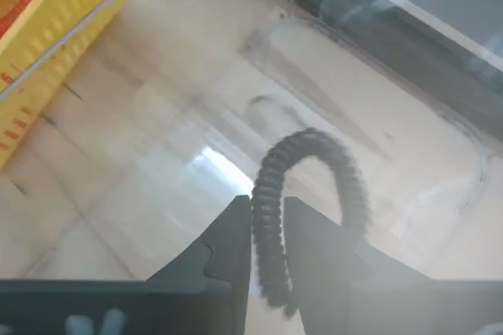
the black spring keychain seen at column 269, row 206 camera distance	9.7cm
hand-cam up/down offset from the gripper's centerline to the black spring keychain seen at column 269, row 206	up: 0.7cm
